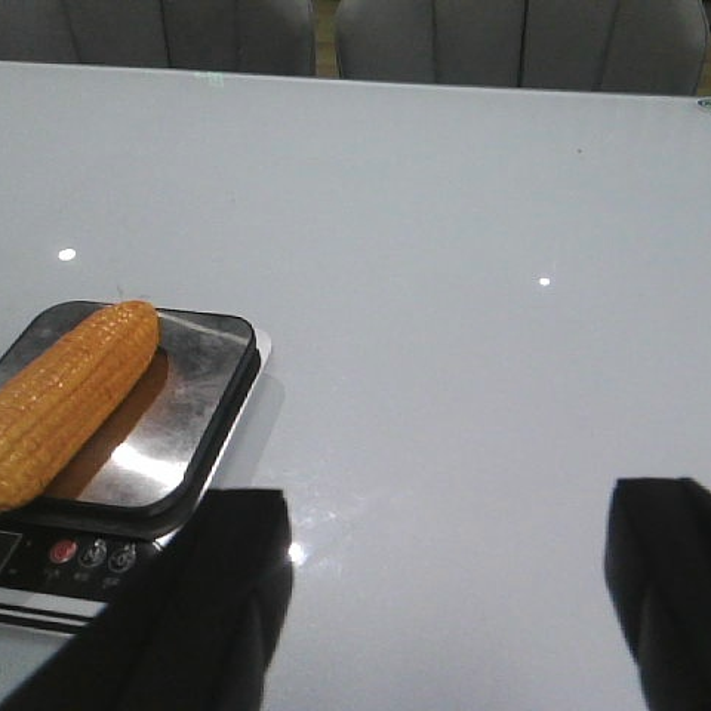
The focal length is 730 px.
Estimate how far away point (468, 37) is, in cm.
103.3
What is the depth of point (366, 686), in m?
0.316
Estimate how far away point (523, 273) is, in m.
0.539
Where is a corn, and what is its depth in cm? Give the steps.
Location: (24, 436)
Endpoints: (25, 368), (86, 439)
Size in the image = √((86 − 25)² + (439 − 368)²) = 94 px
Real size ≈ 4.4 cm
Depth = focal length × real size / size in the image = 730 × 4.4 / 94 = 34.2 cm
